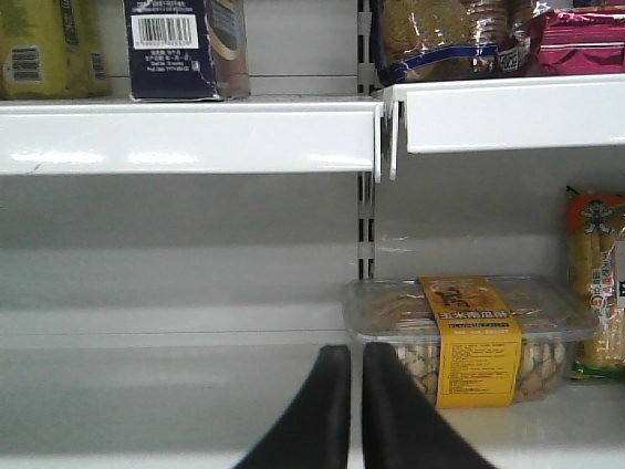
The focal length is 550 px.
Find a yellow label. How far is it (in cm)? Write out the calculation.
Location: (480, 332)
Endpoints: (441, 344), (521, 333)
Span in pixels = √((521 − 441)² + (344 − 333)²) = 81 px
Actual span ≈ 7.2 cm
Distance = focal length × actual span ÷ span in pixels = 550 × 7.2 ÷ 81 = 48.9 cm
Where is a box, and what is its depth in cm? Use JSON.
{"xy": [185, 43], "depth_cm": 27.3}
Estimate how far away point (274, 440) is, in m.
0.078
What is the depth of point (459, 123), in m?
0.246
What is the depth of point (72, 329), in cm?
67.3
